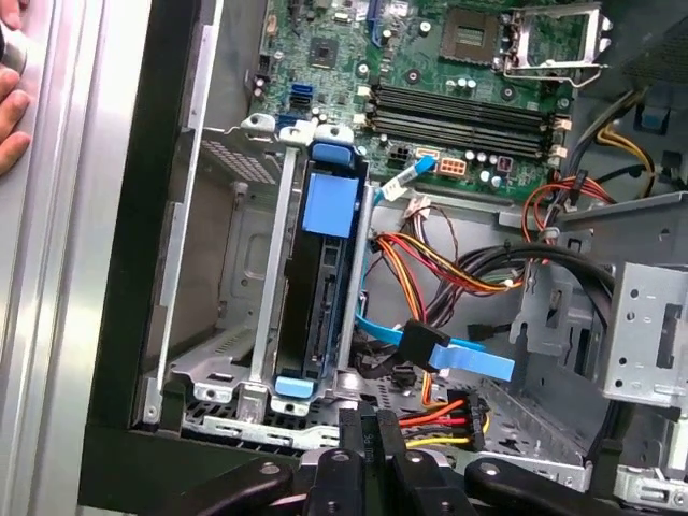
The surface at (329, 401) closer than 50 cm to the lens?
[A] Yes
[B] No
A
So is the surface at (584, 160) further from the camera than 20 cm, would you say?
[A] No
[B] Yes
B
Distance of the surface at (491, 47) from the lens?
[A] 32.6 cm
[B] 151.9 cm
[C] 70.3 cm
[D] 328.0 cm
A
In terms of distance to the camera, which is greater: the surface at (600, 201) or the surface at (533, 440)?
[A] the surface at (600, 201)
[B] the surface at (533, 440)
A
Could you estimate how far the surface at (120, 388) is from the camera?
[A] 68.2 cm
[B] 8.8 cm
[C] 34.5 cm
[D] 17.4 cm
D
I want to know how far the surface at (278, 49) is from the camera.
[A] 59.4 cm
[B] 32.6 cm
B
